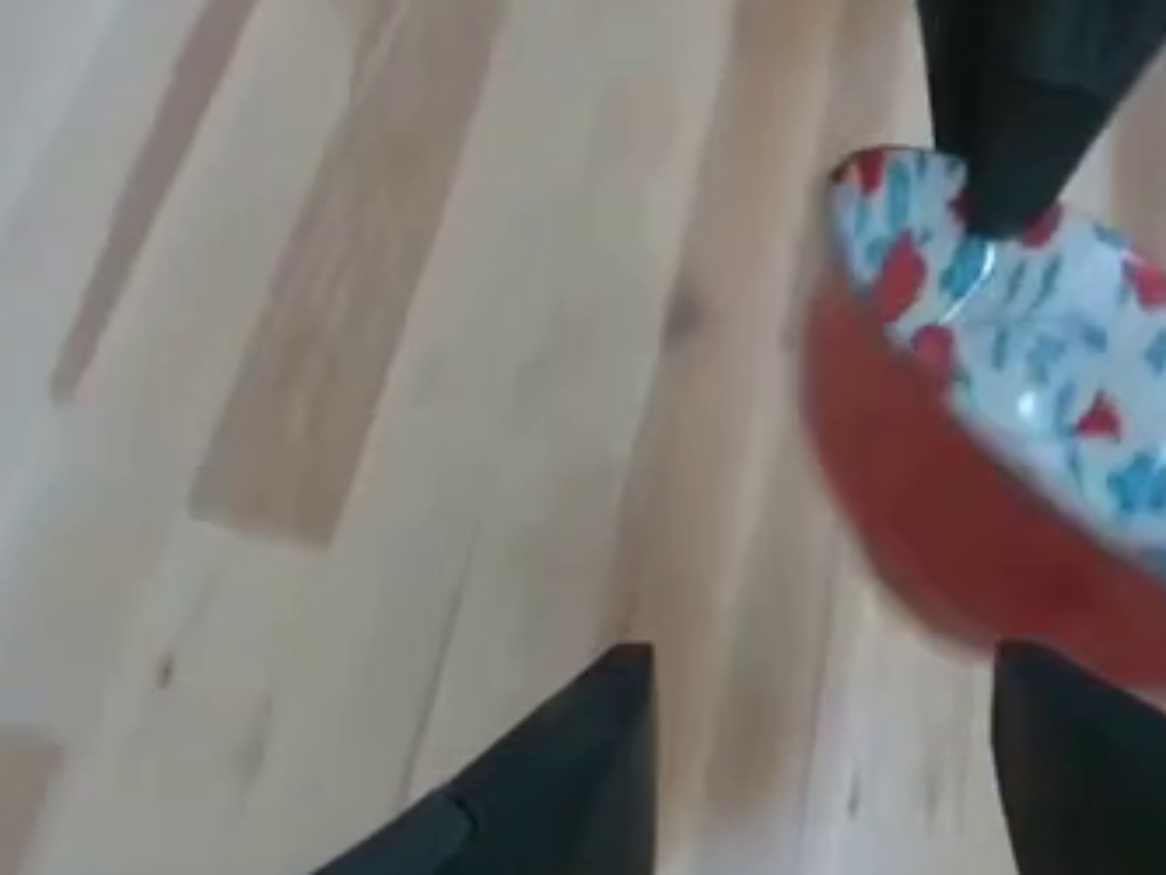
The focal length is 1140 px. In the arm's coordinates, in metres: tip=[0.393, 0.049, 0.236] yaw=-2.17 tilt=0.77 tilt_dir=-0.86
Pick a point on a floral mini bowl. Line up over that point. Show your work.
Floral mini bowl: pixel (1129, 481)
Spot straight below the gripper: (544, 851)
Offset right in the picture ≈ 0.094 m
Offset up in the picture ≈ 0.062 m
Picture right, in the arm's axes = (cos(yaw), sin(yaw)) = (cos(-2.17), sin(-2.17)) = (-0.564, -0.826)
Picture up, in the arm's axes = (-sin(yaw), cos(yaw)) = (0.826, -0.564)
Move = offset right · picture right + offset up · picture up = 0.094 · (-0.564, -0.826) + 0.062 · (0.826, -0.564) = (-0.002, -0.113) m
Target = tip + move = (0.393, 0.049) + (-0.002, -0.113) = (0.391, -0.064) m
Length of the move = √((-0.002)² + (-0.113)²) = 0.113 m
Lined up before moving (within 0.02 m)? 0.113 ≥ 0.02, so no
